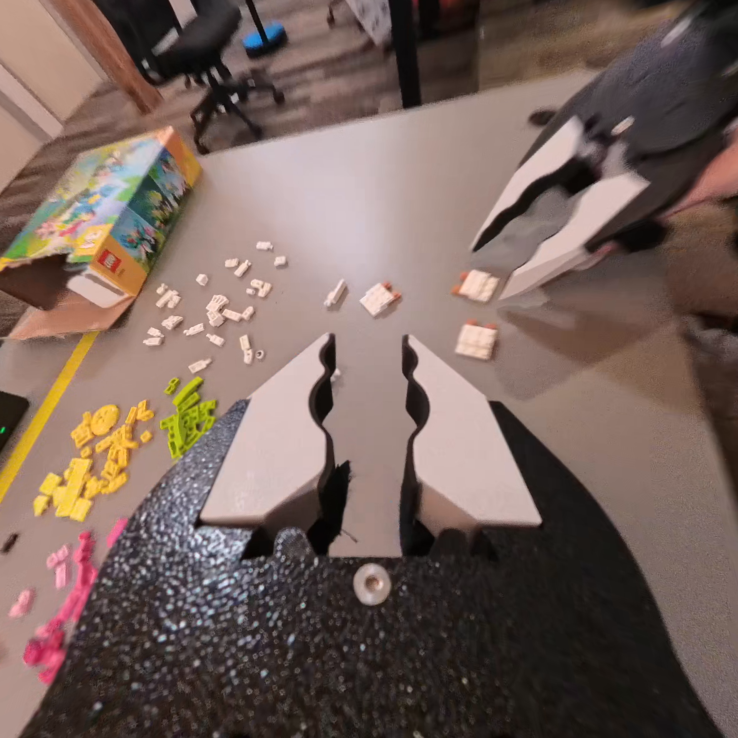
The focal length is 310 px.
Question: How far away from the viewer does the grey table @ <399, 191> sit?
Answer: In this image, the depth of the grey table @ <399, 191> is roughly 35.5 centimetres.

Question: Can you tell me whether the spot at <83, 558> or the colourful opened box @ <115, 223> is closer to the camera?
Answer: Of the spot at <83, 558> and the colourful opened box @ <115, 223>, nearest the camera position is the spot at <83, 558>.

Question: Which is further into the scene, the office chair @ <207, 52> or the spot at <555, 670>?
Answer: When the office chair @ <207, 52> and the spot at <555, 670> are compared by camera distance, the farther is the office chair @ <207, 52>.

